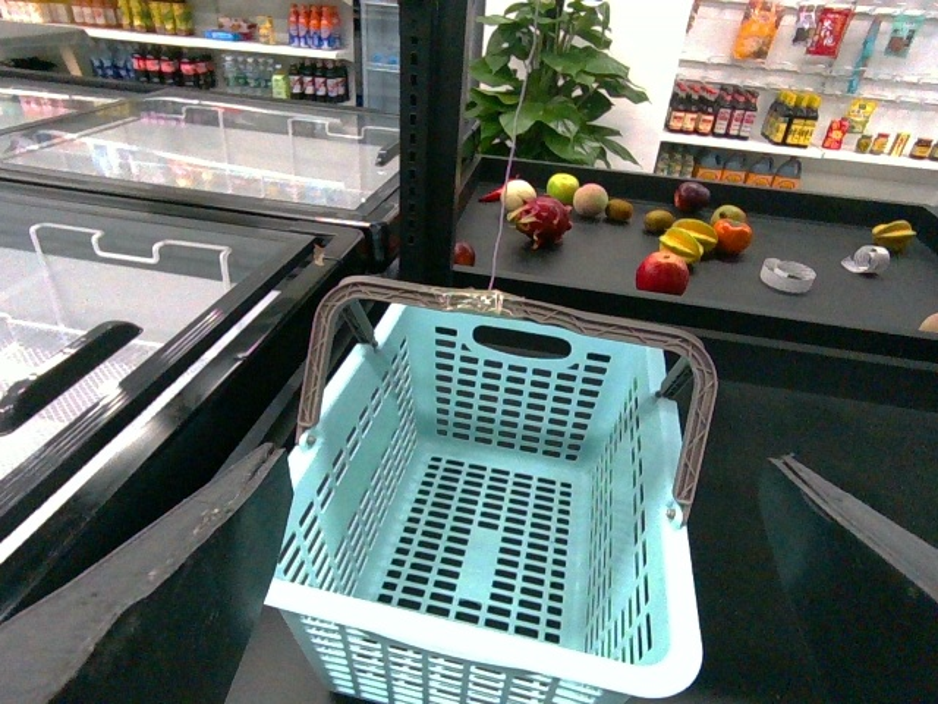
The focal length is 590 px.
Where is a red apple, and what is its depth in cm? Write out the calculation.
Position in the image: (663, 272)
Edges: (638, 268), (689, 275)
Size in the image = sqrt((689 - 638)^2 + (275 - 268)^2) = 51 px
Real size ≈ 9.3 cm
Distance from the camera = focal length * real size / size in the image = 590 * 9.3 / 51 = 107.6 cm
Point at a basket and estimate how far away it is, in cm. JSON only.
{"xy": [493, 470], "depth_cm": 69.9}
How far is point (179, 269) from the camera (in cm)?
91.4
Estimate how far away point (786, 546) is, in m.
0.09
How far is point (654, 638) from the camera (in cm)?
35.2
